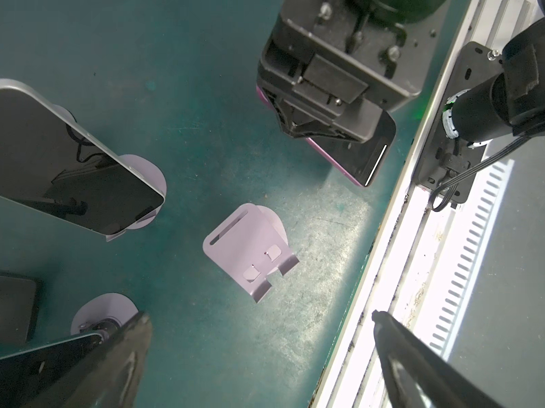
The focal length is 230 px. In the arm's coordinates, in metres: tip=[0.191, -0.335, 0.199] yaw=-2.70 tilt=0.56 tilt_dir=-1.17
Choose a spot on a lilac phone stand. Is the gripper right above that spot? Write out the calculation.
Lilac phone stand: at (246, 245)
Spot straight below the gripper: (254, 267)
Gap right in the image ≈ -0.007 m
Gap up in the image ≈ 0.020 m
Image right, in the arm's axes = (cos(yaw), sin(yaw)) = (cos(-2.70), sin(-2.70)) = (-0.904, -0.427)
Image up, in the arm's axes = (-sin(yaw), cos(yaw)) = (0.427, -0.904)
Move = gap right * image right + gap up * image up = -0.007 * (-0.904, -0.427) + 0.020 * (0.427, -0.904) = (0.015, -0.015) m
New position = tip + move = (0.191, -0.335) + (0.015, -0.015) = (0.206, -0.350) m
Distance to move = sqrt(0.015^2 + (-0.015)^2) = 0.021 m
Lined up (within 0.02 m)? 0.021 >= 0.02, so no
